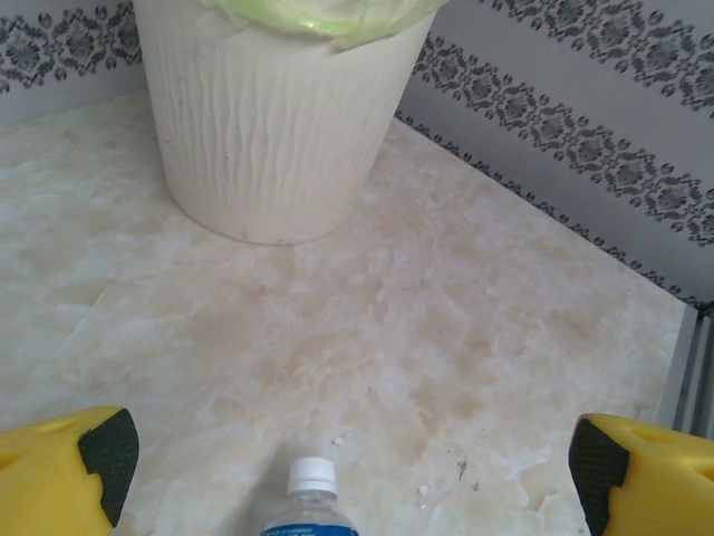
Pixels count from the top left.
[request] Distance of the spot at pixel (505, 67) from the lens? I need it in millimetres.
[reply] 613
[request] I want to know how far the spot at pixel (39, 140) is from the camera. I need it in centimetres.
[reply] 47.0
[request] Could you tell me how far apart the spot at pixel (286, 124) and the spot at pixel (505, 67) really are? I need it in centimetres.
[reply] 43.0
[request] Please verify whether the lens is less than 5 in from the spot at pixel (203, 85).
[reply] No
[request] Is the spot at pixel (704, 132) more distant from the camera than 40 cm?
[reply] Yes
